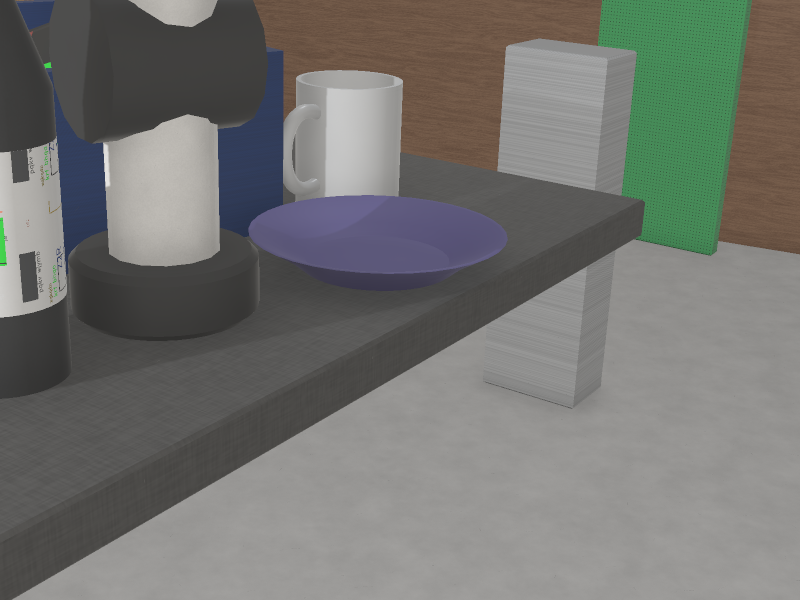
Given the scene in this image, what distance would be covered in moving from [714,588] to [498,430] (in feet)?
1.794

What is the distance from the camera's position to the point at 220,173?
2.451 ft

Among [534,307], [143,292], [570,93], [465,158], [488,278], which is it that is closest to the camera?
[143,292]

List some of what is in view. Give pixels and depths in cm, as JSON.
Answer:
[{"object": "plate", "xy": [377, 240], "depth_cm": 76.6}]

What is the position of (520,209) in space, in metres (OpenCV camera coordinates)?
(0.089, -0.067, 0.861)

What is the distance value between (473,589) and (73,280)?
1.154 m

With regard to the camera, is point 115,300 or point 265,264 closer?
point 115,300

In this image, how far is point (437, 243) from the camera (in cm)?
75.9

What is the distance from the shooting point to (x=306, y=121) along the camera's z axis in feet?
2.650

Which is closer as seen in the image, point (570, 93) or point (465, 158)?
point (570, 93)

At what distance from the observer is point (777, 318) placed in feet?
8.863

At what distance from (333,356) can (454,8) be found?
9.557 feet

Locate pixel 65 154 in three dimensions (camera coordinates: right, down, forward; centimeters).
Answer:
(-19.2, -8.4, 67.2)

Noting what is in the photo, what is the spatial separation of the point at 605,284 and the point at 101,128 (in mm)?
1715

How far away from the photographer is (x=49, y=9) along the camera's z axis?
0.940 metres

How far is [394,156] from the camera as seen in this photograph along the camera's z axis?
0.824 metres

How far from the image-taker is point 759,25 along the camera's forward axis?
119.12 inches

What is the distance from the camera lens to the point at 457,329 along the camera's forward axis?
69.1cm
